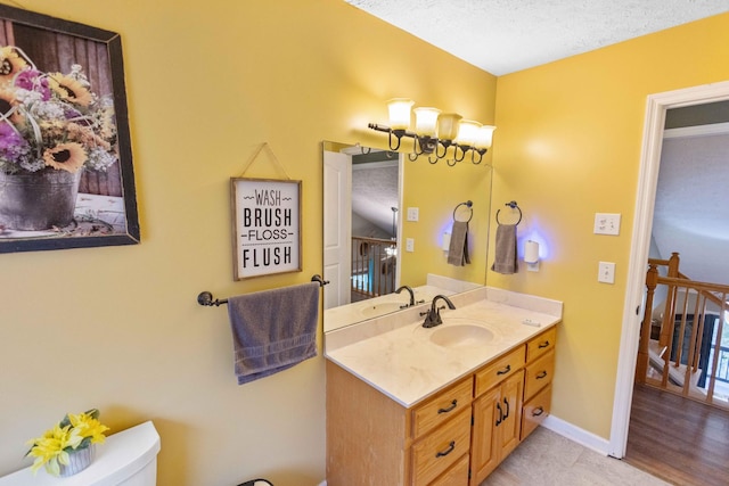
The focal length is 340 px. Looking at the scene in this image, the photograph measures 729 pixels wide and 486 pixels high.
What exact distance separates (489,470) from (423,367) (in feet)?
2.58

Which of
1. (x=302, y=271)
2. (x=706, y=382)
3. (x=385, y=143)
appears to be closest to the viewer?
(x=302, y=271)

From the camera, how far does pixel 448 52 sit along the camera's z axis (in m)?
2.02

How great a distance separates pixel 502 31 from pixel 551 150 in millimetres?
810

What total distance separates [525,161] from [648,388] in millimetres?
2234

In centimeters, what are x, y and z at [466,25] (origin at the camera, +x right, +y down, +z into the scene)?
(52, -110, 171)

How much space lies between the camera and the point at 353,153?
5.41ft

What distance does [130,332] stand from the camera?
1.12 metres

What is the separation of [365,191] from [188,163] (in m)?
0.84

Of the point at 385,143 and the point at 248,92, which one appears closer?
the point at 248,92

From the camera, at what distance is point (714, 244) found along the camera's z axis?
4031 mm

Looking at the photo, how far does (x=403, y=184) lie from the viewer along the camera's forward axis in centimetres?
194

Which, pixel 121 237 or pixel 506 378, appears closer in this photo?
pixel 121 237

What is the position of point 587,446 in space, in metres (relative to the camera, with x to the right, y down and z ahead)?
(1.40, 1.28, 2.12)

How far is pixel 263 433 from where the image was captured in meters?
1.47

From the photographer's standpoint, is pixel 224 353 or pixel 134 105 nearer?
pixel 134 105

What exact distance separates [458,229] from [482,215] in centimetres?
27

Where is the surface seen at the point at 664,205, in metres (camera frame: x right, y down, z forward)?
(3.30, -0.41, 3.71)

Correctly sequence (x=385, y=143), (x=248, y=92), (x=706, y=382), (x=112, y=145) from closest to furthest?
1. (x=112, y=145)
2. (x=248, y=92)
3. (x=385, y=143)
4. (x=706, y=382)

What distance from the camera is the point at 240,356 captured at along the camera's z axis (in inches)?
50.7

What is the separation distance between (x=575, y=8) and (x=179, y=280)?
205cm

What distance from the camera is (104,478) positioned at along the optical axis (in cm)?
93

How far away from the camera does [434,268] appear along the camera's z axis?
87.9 inches
